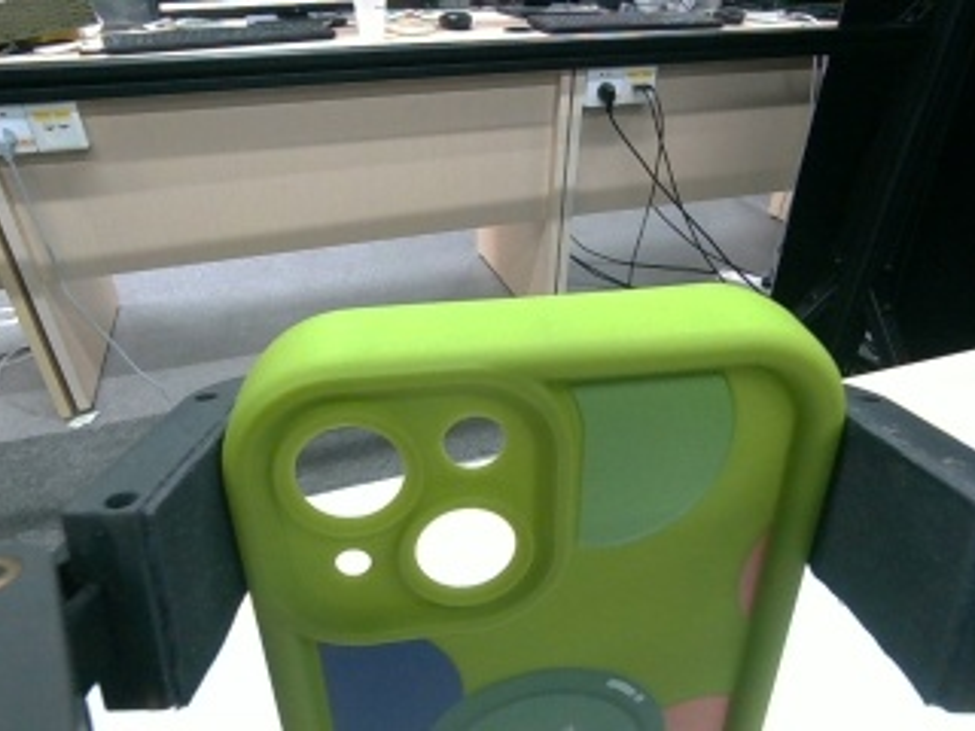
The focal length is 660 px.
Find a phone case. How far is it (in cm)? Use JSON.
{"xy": [556, 589], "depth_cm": 8.9}
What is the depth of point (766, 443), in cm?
8.4
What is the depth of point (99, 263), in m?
1.427
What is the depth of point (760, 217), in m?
2.424
